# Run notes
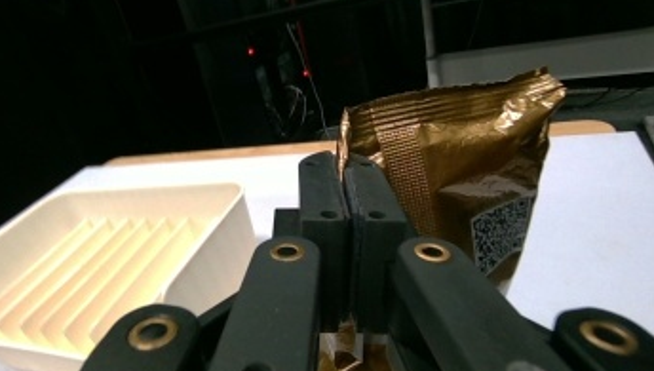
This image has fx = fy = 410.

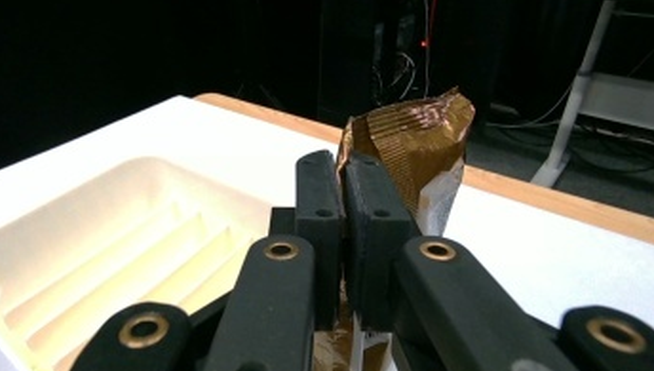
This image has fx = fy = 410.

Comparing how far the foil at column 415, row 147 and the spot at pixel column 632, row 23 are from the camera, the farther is the spot at pixel column 632, row 23.
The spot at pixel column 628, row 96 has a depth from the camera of 1.37 m.
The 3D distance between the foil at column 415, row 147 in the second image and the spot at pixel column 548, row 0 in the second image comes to 1.86 m.
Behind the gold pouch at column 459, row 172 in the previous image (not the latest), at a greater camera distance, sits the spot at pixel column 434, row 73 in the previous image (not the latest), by 1.51 m.
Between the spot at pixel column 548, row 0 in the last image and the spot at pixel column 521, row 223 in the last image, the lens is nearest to the spot at pixel column 521, row 223 in the last image.
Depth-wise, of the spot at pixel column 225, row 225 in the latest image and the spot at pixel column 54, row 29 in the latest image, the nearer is the spot at pixel column 225, row 225 in the latest image.
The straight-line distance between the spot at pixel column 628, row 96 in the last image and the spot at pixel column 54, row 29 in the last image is 1.71 m.
